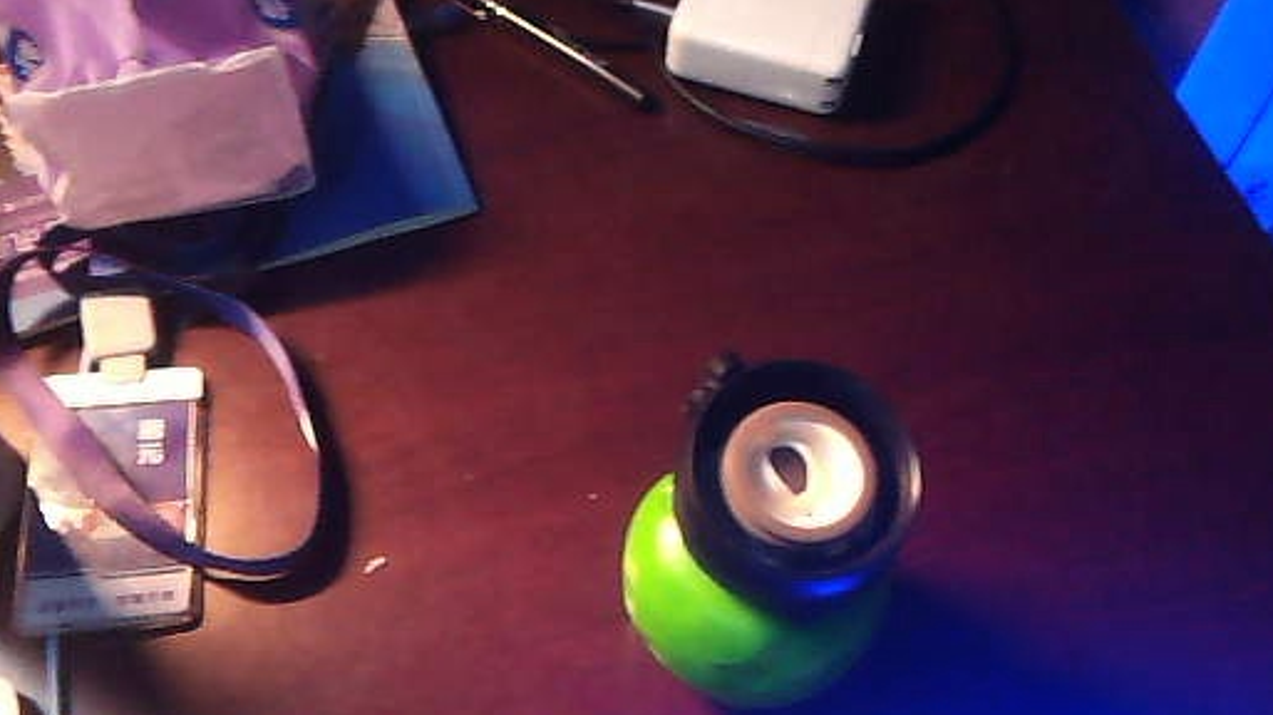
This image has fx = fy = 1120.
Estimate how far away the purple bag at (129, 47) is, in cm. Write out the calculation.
Physical size ≈ 11.3 cm
Endpoints: (10, 69), (301, 16)
Size in the image = √((301 − 10)² + (69 − 16)²) = 296 px
Distance from the camera = focal length × physical size ÷ size in the image = 1120 × 11.3 ÷ 296 = 42.8 cm
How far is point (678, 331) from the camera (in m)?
0.45
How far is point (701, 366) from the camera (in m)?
0.44
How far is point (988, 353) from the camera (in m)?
0.44
